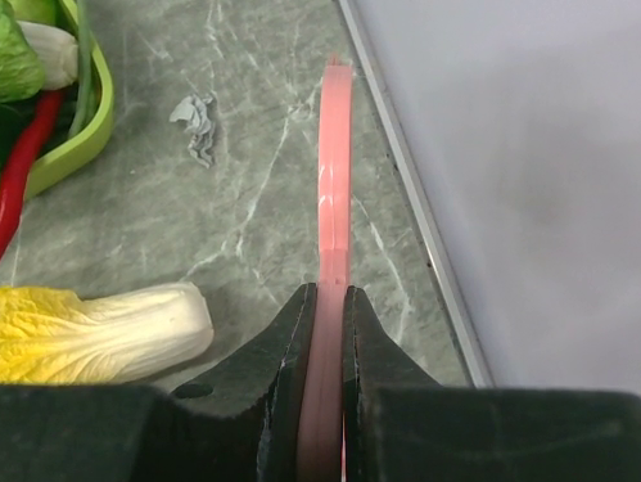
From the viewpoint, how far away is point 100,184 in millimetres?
533

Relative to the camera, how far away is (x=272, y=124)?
0.56 m

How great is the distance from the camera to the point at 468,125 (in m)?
0.45

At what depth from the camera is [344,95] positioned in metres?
0.15

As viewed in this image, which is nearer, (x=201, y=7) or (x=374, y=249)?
(x=374, y=249)

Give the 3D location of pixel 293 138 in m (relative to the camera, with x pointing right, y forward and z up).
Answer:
(-0.029, 0.556, 0.113)

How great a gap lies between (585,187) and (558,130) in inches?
1.65

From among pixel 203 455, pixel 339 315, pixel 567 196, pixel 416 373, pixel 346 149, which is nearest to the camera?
pixel 203 455

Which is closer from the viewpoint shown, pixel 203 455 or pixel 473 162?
pixel 203 455

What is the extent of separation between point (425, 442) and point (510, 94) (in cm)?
38.5

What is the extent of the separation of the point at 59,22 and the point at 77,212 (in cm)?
19.2

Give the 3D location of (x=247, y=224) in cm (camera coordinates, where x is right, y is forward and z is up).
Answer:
(-7.5, 53.1, 1.8)

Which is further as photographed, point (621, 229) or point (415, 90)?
point (415, 90)

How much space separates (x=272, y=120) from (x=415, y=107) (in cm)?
15.9

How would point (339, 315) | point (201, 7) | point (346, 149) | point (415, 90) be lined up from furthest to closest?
point (201, 7), point (415, 90), point (346, 149), point (339, 315)

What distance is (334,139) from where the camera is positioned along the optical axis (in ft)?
0.49

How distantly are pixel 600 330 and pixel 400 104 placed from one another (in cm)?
34.7

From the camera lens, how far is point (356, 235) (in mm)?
534

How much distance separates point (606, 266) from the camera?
317 millimetres

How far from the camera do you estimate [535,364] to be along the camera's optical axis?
0.46m

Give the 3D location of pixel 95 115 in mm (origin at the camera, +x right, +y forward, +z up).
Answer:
(-220, 504, 123)

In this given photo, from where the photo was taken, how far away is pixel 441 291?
0.53 meters

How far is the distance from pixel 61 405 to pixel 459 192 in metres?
0.51
